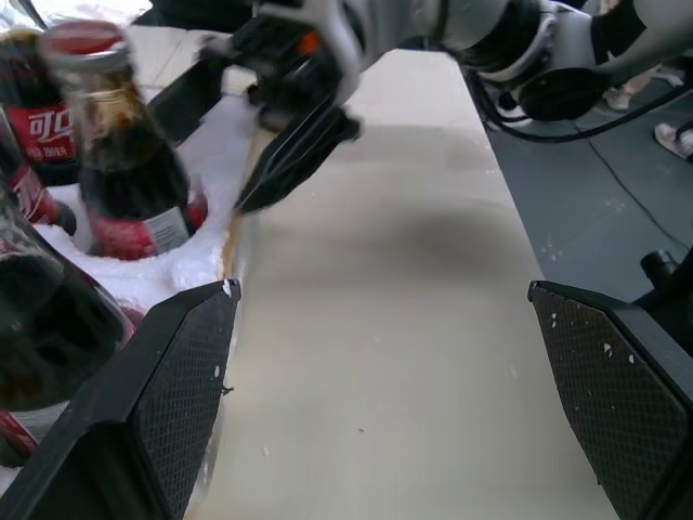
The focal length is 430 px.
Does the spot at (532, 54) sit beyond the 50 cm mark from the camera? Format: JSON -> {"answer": false}
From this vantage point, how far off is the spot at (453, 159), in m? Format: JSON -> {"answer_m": 0.444}
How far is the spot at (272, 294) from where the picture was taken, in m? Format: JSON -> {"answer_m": 0.302}
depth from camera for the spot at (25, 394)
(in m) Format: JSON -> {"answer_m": 0.129}
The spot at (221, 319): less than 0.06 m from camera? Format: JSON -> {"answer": false}
